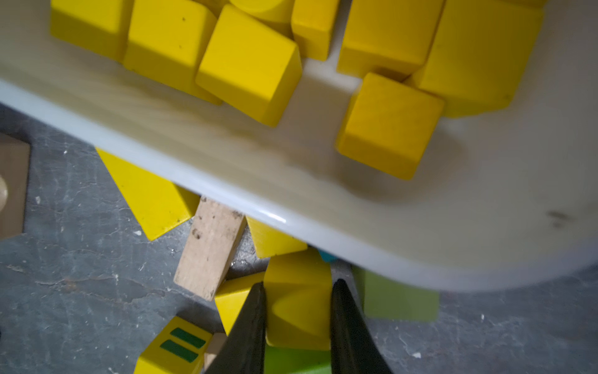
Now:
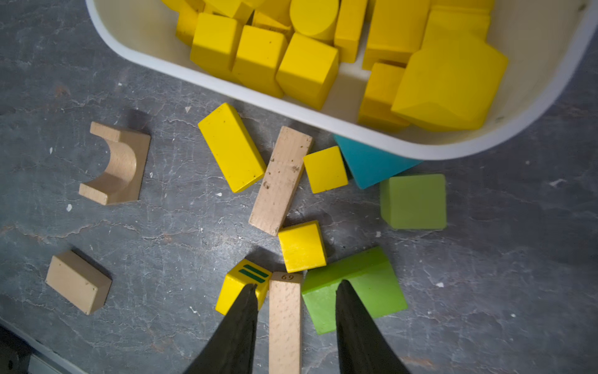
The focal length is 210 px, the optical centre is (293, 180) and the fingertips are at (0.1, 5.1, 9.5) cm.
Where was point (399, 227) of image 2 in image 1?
[374, 316]
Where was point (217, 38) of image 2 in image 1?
[95, 5]
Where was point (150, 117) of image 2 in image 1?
[26, 116]
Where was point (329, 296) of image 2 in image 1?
out of view
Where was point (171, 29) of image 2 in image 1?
out of view
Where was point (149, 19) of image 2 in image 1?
out of view
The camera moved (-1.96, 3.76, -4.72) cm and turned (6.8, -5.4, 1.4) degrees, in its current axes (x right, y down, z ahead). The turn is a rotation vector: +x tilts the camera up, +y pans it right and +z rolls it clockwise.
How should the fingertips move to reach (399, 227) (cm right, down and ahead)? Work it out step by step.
Same point in image 1: (374, 316)
Lens distortion: small
With the camera's turn undone = (374, 316) rotated by (-6.8, 5.4, -1.4) degrees = (411, 359)
Disparity in y = 359 - 227 = 132 px
Pixels from centre = 359 - 180 = 179 px
Depth = (focal length * move down - pixels from centre * move ahead) / disparity = (210 * 3.76 - 179 * (-4.72)) / 132 = (789.6 - (-844.88)) / 132 = 1634.48 / 132 = 12.4 cm
Right of the camera: about 6.2 cm
Down from the camera: about 2.6 cm
From the fingertips = (right, down, depth) - fingertips = (6.2, 2.6, 12.4) - (0.1, 5.1, 9.5) = (6.1, -2.5, 2.9) cm
If I closed now, would that point be between the fingertips? no
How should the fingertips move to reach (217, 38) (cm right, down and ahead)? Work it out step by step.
Same point in image 1: (95, 5)
Lens distortion: small
With the camera's turn undone = (95, 5) rotated by (-6.8, 5.4, -1.4) degrees = (140, 58)
Disparity in x = 140 - 217 = -77 px
Pixels from centre = 140 - 293 = -153 px
Depth = (focal length * move right - pixels from centre * move ahead) / disparity = (210 * (-1.96) - (-153) * (-4.72)) / (-77) = (-411.6 - 722.16) / (-77) = -1133.76 / (-77) = 14.7 cm
Right of the camera: about -5.4 cm
Down from the camera: about -9.3 cm
From the fingertips = (right, down, depth) - fingertips = (-5.4, -9.3, 14.7) - (0.1, 5.1, 9.5) = (-5.5, -14.4, 5.2) cm
If I closed now, would that point be between the fingertips? no
